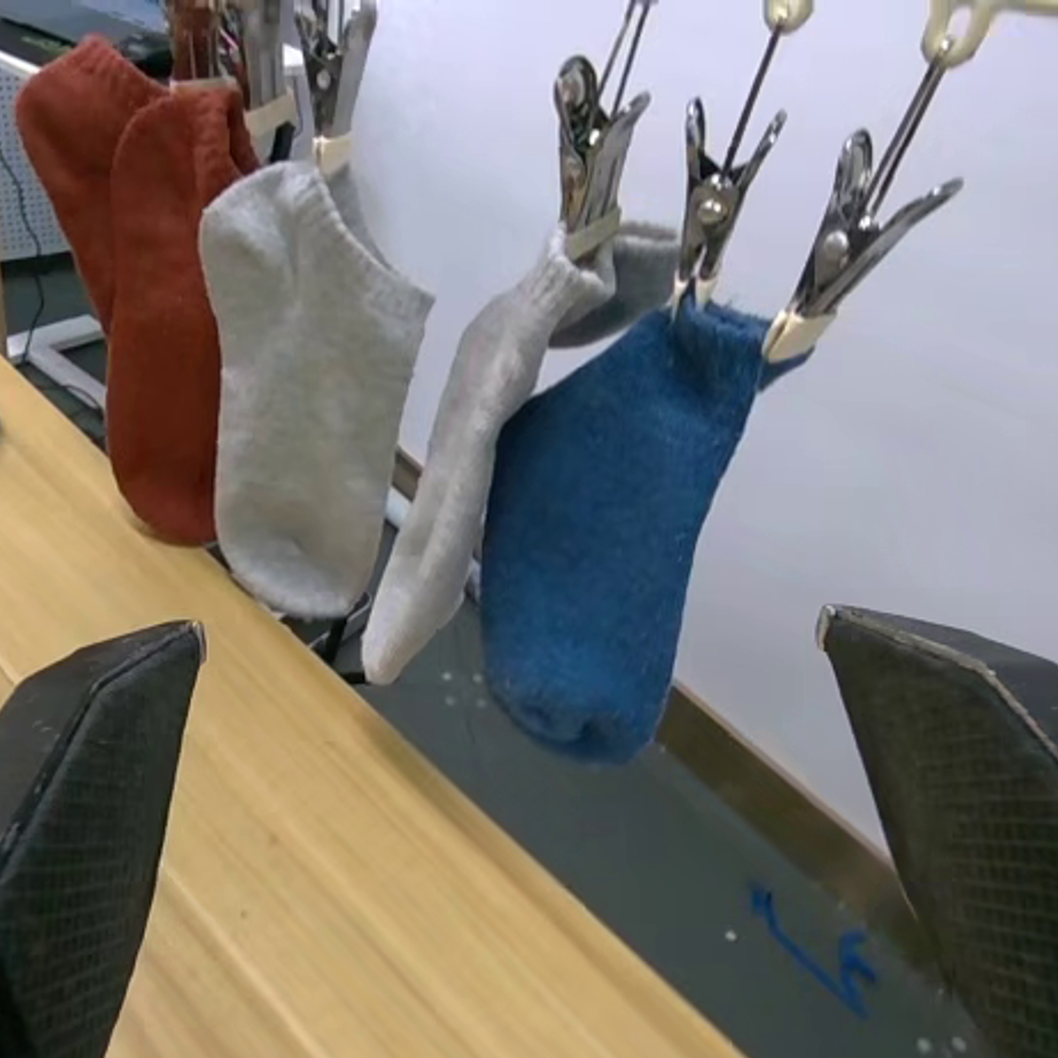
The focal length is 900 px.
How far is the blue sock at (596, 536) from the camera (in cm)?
30.9
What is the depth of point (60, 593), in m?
0.378
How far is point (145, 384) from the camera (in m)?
0.386
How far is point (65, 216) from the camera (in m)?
0.366
